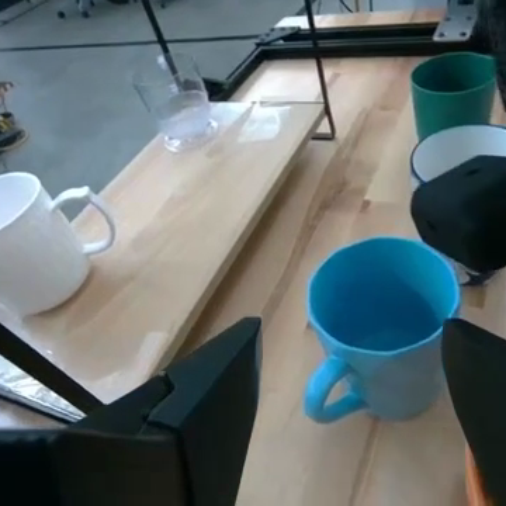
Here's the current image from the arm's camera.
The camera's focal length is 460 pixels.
Query: To grab the light blue cup @ x=384, y=293 from the side while staying clear of the white mug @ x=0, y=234, approach from its left or right side, camera's view?
Result: Right
Query: Sliding the light blue cup @ x=384, y=293 straight sideways out of the frame, which way is the shorter trip, left or right?
Result: Right
Query: To crop the white cup @ x=456, y=145 out of the photo while keeping the white mug, which edge should you trim from: top or bottom?
Result: Top
Query: If the white cup @ x=456, y=145 got shoved toward the white mug, would it move to the right from the camera's view?
Result: No
Query: Taking the top-left corner as the origin, which would have the minimum y pixel coordinate, the white mug or the white cup @ x=456, y=145?
Result: The white cup
